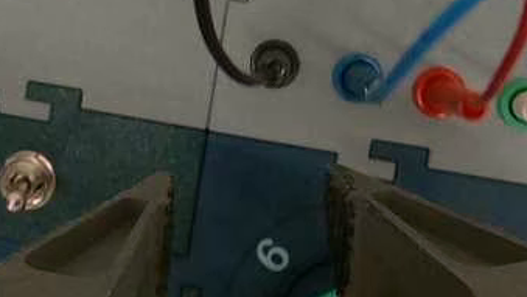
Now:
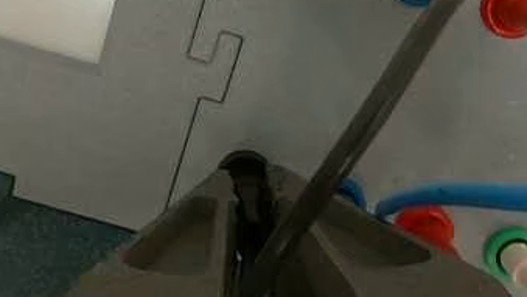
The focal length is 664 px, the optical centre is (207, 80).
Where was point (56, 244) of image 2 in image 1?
[121, 148]
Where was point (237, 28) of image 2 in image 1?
out of view
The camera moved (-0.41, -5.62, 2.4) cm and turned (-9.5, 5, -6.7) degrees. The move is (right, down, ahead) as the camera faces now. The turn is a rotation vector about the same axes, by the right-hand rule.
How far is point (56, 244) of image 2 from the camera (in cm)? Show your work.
Match in image 1: (121, 148)
Lens distortion: small
Without the rotation = (121, 148) rotated by (9.5, -5, 6.7) degrees = (60, 24)
Parallax in y = 24 - 244 = -220 px
Pixels from centre = 24 - 80 = -56 px
Depth = (focal length * move down - pixels from centre * move ahead) / parallax = (664 * (-5.62) - (-56) * 2.4) / (-220) = (-3731.68 - (-134.4)) / (-220) = -3597.28 / (-220) = 16.4 cm
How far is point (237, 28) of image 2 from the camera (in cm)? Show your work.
Match in image 1: out of view, so can't triangulate
Depth: about 14.9 cm
